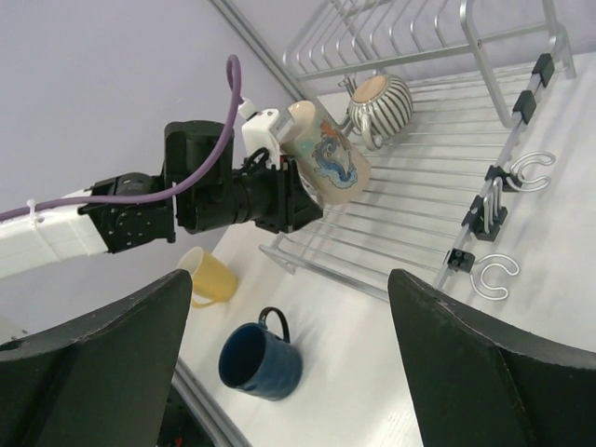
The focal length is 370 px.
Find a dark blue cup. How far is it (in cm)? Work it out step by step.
Position in the image: (270, 363)
Opposite edges: (244, 325), (273, 400)
Apparent size = sqrt((273 - 244)^2 + (400 - 325)^2) = 80 px
True size ≈ 10.9 cm
Depth = focal length * true size / apparent size = 370 * 10.9 / 80 = 50.4 cm
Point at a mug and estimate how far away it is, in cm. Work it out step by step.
Position in the image: (382, 106)
Opposite edges: (356, 127), (406, 86)
Apparent size = sqrt((406 - 356)^2 + (127 - 86)^2) = 65 px
True size ≈ 9.9 cm
Depth = focal length * true size / apparent size = 370 * 9.9 / 65 = 56.4 cm
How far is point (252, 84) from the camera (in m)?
0.929
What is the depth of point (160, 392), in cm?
11.5
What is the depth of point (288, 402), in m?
0.506
